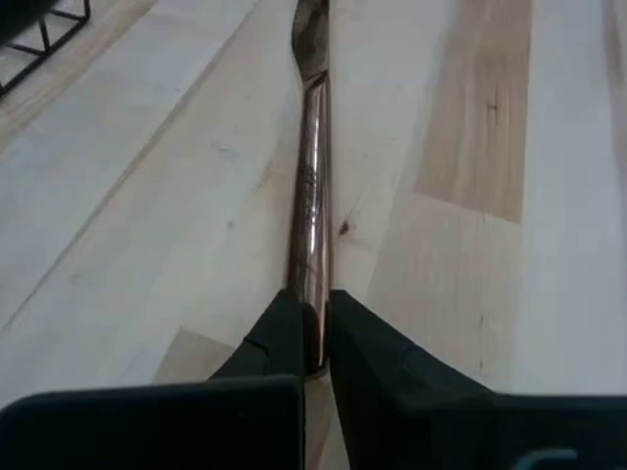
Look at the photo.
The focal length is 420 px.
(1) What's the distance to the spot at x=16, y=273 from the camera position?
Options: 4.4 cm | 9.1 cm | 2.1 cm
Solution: 9.1 cm
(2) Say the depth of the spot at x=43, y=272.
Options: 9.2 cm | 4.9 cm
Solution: 9.2 cm
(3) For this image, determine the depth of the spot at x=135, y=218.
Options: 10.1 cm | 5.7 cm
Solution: 10.1 cm
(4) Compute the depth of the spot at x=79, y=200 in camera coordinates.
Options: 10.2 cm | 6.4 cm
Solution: 10.2 cm
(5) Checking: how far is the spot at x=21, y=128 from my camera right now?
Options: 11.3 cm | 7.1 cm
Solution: 11.3 cm
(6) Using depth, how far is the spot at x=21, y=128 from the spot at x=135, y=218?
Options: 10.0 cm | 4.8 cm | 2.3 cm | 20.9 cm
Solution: 4.8 cm
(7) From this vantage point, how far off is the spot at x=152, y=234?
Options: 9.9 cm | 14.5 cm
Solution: 9.9 cm
